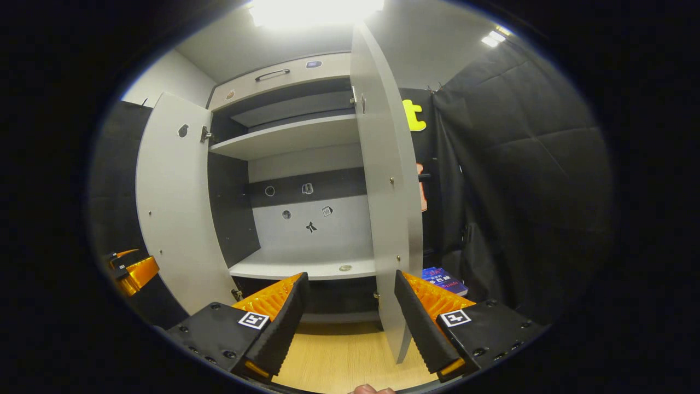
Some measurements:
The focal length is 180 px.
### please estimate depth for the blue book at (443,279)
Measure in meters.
About 0.601 m.

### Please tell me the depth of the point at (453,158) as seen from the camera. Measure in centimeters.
92.1 cm, roughly.

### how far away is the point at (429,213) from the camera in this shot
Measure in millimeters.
The point at (429,213) sits about 980 mm away.

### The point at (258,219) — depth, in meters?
About 0.669 m.

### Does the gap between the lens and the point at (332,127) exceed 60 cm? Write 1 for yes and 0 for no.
0

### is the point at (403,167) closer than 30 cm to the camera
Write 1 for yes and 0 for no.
1

